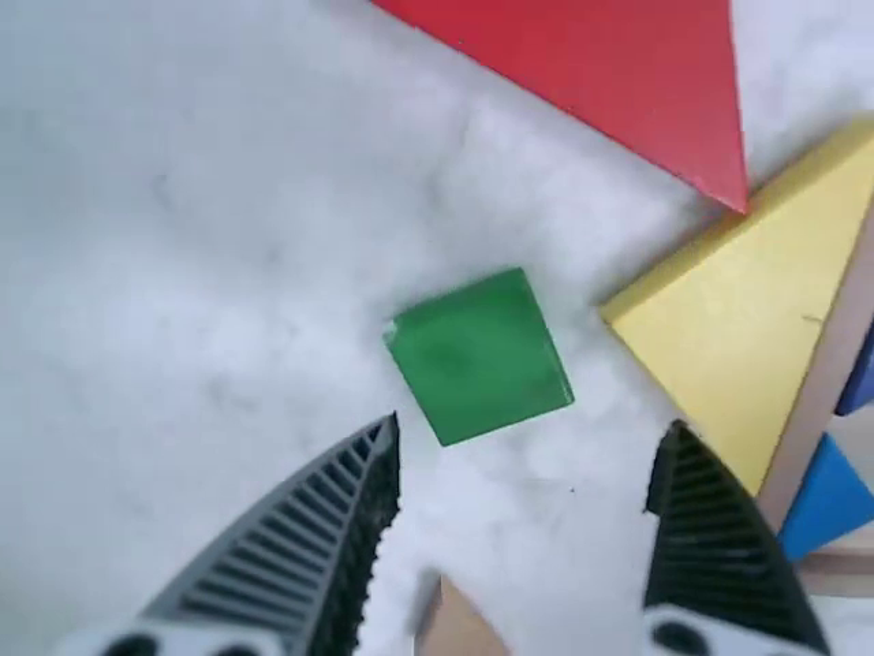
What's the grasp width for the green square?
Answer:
1.4 inches
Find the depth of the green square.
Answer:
5.5 inches
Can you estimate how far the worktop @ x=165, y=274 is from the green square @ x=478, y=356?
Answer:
2.9 inches
